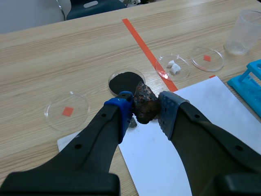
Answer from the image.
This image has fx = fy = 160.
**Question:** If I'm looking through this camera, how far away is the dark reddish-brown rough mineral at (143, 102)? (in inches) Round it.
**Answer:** 6

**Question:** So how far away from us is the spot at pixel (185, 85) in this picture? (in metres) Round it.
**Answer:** 0.39

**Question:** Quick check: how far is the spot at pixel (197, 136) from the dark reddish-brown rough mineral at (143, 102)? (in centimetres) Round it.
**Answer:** 6

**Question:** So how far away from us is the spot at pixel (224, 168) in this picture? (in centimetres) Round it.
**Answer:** 8

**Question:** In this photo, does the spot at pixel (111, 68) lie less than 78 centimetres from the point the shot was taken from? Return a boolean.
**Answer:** True

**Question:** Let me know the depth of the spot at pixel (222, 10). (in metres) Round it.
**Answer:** 0.59

